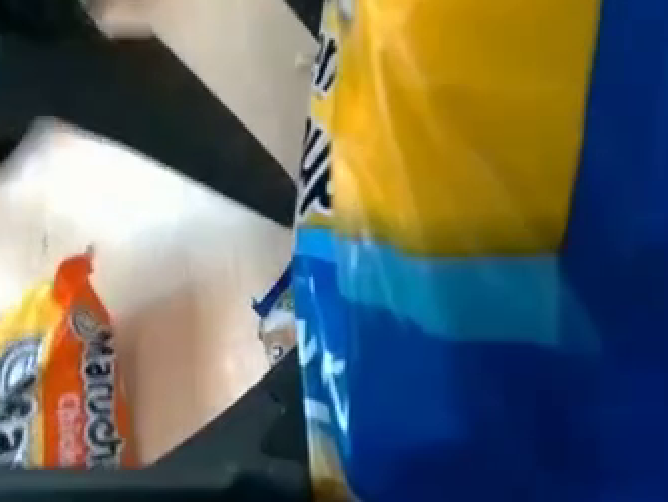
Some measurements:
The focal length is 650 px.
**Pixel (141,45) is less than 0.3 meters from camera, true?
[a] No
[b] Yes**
b

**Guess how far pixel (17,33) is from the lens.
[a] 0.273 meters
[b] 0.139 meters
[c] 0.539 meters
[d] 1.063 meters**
b

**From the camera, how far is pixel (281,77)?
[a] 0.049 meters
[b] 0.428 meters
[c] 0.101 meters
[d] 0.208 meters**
d

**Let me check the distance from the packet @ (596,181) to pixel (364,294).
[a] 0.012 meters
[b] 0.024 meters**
b

